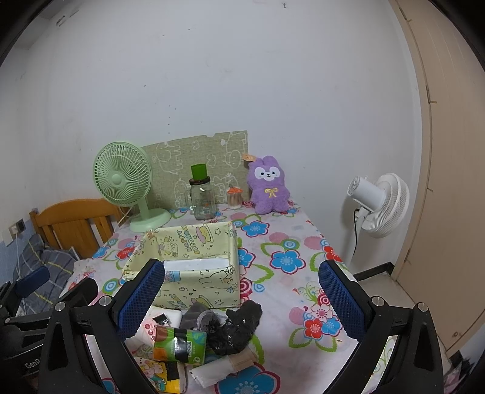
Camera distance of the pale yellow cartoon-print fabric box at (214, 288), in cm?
27 centimetres.

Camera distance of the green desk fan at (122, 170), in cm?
46 centimetres.

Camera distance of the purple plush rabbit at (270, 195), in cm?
61 centimetres.

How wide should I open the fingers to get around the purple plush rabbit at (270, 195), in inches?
5 inches.

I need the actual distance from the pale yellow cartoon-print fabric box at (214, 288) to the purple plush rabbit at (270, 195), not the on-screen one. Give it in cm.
41 centimetres.

